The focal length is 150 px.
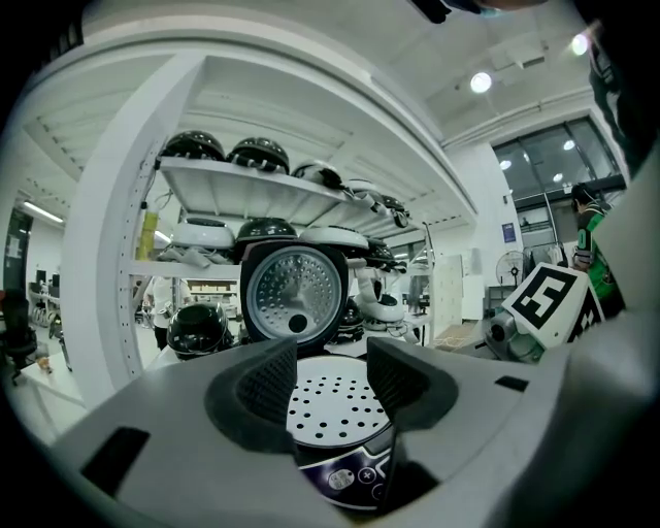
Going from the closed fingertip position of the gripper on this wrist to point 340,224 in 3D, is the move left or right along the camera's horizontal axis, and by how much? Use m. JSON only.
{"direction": "right", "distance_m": 0.070}

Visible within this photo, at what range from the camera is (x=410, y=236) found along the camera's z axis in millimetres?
4908

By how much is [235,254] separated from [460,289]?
439.4 centimetres

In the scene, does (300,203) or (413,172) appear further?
(413,172)

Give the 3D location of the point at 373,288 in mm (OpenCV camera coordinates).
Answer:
(230, 146, 829)

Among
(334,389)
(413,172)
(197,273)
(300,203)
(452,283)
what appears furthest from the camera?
(452,283)

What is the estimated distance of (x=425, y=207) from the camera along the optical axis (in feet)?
10.04

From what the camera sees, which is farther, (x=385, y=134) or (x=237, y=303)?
(x=237, y=303)

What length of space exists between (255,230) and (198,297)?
16.196 feet

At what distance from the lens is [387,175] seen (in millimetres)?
2119

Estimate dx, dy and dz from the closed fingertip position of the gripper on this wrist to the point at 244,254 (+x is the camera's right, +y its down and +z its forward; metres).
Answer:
(-0.181, -0.068, 0.177)

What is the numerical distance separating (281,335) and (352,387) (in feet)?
0.64

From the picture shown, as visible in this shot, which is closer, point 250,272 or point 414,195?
point 250,272

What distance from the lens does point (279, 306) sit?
339 mm

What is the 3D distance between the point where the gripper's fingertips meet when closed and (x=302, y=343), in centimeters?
29.3

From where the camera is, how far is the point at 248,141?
52.9cm

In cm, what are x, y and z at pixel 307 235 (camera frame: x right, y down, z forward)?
(-13.1, -14.3, 84.1)

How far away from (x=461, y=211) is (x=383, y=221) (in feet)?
8.87

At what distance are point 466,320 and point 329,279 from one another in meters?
4.31

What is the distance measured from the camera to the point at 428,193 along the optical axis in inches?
99.60

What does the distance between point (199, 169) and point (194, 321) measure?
65.1cm

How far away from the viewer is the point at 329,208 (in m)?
0.99

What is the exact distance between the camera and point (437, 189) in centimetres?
193.6

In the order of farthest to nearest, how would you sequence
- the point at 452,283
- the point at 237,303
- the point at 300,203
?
the point at 237,303 → the point at 452,283 → the point at 300,203

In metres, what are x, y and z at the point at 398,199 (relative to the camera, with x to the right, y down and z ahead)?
(1.320, -1.231, 2.829)

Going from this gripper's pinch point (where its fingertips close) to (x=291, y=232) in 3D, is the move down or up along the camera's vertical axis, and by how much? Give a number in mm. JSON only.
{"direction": "up", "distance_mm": 187}

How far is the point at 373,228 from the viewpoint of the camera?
1.45m
